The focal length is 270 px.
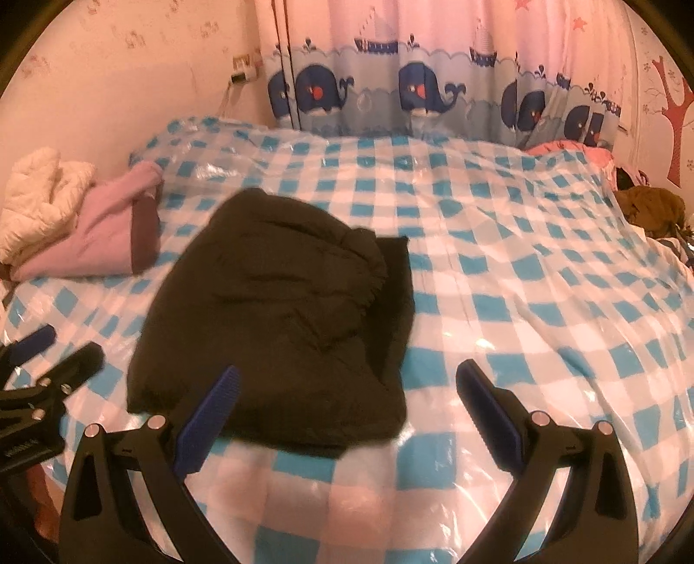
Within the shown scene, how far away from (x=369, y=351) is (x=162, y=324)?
211 millimetres

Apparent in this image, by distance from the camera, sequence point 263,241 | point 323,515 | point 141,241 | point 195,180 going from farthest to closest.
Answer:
point 195,180 → point 141,241 → point 263,241 → point 323,515

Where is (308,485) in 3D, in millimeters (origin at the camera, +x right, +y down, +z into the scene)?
(-36, 176, 197)

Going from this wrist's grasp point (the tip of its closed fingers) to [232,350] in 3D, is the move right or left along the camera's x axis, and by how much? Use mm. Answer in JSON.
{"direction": "left", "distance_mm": 94}

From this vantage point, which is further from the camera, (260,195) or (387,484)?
(260,195)

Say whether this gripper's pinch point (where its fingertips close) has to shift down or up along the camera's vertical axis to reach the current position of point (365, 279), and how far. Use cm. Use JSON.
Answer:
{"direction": "up", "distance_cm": 5.1}

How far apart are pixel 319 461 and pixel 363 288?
0.185 meters

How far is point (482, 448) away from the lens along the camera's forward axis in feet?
0.663

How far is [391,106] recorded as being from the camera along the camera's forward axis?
87.9cm

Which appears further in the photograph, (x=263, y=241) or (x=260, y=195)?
(x=260, y=195)

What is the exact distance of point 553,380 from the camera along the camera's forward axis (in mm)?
248

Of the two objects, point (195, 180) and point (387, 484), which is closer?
point (387, 484)

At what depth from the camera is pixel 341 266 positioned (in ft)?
0.946

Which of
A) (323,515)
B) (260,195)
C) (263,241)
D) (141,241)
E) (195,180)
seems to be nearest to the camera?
(323,515)

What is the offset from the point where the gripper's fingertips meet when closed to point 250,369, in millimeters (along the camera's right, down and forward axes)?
(-77, 24, 65)

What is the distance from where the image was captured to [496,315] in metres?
0.358

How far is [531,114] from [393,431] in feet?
4.166

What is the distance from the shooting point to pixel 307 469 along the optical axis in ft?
0.686

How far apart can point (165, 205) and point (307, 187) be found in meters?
0.452

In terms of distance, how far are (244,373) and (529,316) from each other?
39.2 cm

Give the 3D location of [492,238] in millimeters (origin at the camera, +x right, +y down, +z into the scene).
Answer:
(304, -113, 498)

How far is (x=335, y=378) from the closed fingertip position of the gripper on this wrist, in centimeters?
9.3

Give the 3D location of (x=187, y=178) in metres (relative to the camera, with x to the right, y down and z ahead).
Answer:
(-0.487, -0.348, 0.658)

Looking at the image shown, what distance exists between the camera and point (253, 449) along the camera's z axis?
22.3 cm

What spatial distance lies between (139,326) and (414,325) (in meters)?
0.448

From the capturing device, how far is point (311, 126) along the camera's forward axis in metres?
0.946

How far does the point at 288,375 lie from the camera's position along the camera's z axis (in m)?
0.199
